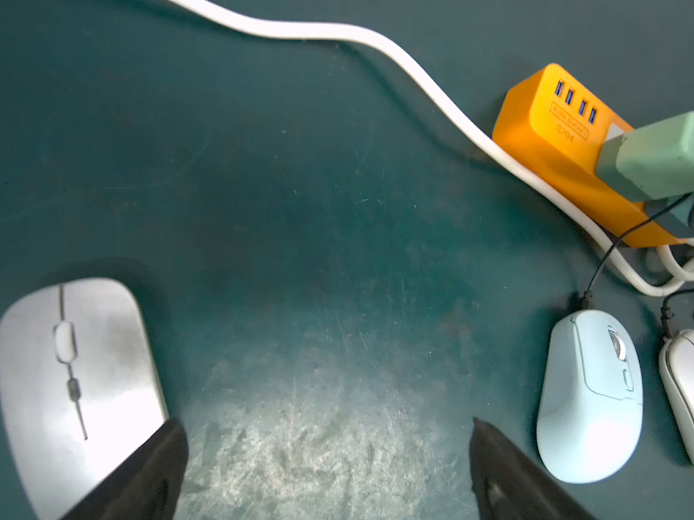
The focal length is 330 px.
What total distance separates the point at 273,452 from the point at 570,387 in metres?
0.192

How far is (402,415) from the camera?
0.663ft

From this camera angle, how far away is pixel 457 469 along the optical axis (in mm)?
213

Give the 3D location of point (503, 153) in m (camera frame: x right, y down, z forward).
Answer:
(0.102, -0.066, 0.220)

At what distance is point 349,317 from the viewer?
0.194 metres

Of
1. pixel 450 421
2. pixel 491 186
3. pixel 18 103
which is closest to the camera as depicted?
pixel 18 103

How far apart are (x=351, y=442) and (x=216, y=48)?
0.730 feet

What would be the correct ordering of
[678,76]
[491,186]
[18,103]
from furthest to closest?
1. [678,76]
2. [491,186]
3. [18,103]

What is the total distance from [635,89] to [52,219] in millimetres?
419

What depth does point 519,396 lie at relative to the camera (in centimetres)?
23.4

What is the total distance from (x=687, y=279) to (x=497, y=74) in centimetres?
21.8

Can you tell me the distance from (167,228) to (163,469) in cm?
11.7

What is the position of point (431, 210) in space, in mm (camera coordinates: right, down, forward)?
(54, -30, 217)

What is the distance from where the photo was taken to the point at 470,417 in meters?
0.219

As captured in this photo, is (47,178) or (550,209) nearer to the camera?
(47,178)

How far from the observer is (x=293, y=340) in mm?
182

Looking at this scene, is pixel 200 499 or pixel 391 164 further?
pixel 391 164

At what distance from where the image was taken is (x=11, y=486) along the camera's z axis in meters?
0.136

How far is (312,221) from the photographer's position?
190 millimetres

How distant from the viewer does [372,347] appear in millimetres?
198

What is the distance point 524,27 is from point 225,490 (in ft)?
1.129

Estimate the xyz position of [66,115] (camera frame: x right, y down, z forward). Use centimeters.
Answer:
(-13.8, -6.7, 15.0)

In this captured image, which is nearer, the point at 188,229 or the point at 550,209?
the point at 188,229
